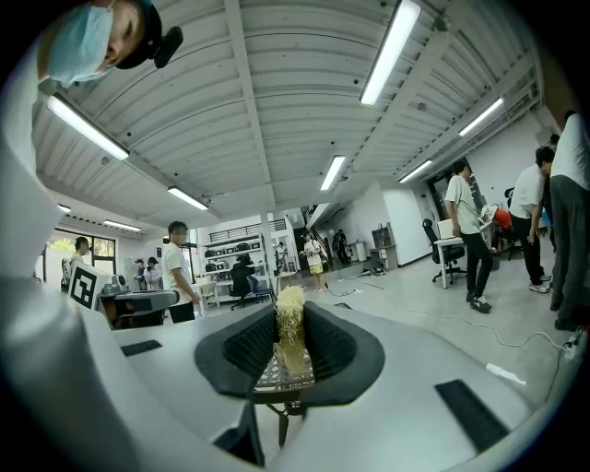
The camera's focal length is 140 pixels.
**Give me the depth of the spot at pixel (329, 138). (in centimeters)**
Approximately 215.6 cm.

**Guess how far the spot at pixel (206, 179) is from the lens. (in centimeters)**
Approximately 253.7 cm.

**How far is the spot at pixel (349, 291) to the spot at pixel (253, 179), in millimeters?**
Approximately 3332 mm.

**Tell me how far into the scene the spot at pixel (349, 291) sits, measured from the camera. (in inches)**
Approximately 111.7 in.

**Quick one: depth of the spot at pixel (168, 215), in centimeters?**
Approximately 336.8 cm.

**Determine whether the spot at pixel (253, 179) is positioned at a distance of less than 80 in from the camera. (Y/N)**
N.

